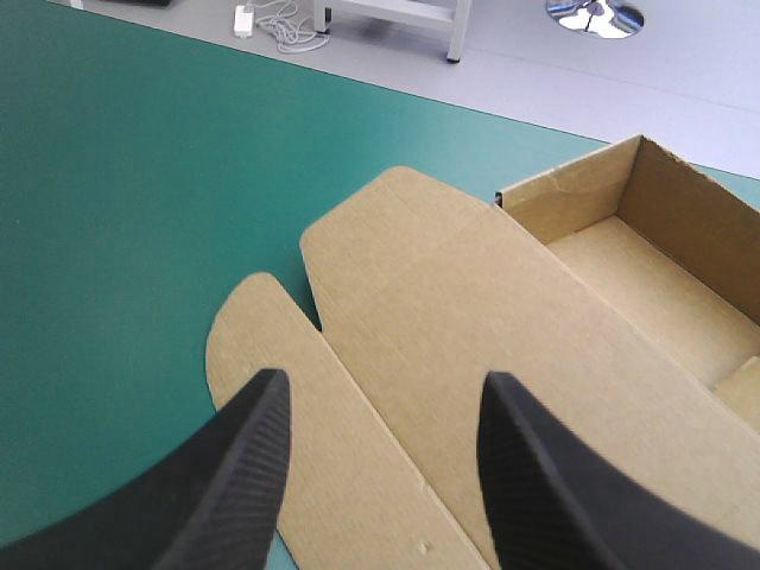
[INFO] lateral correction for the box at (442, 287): Right.
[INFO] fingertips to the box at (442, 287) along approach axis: 34.9 cm.
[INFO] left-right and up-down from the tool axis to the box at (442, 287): 5.1 cm right; 12.5 cm down.
